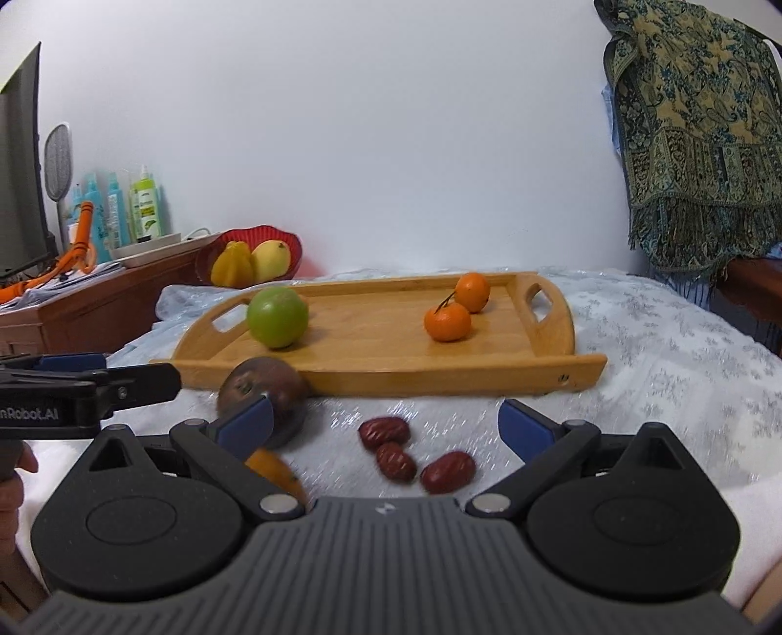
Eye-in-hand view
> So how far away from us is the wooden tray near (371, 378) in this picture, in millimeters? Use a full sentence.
From the viewpoint of this photo, the wooden tray near (371, 378) is 246 millimeters away.
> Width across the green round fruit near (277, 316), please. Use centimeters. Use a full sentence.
The span of the green round fruit near (277, 316) from edge to edge is 6.0 centimeters.
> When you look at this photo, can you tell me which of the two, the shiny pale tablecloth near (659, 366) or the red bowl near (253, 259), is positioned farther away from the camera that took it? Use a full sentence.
Of the shiny pale tablecloth near (659, 366) and the red bowl near (253, 259), the one farther from the camera is the red bowl.
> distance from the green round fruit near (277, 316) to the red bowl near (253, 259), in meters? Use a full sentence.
The distance separating the green round fruit near (277, 316) and the red bowl near (253, 259) is roughly 0.349 meters.
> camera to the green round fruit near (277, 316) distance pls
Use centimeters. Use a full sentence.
The green round fruit near (277, 316) lies at roughly 31.6 centimeters from the camera.
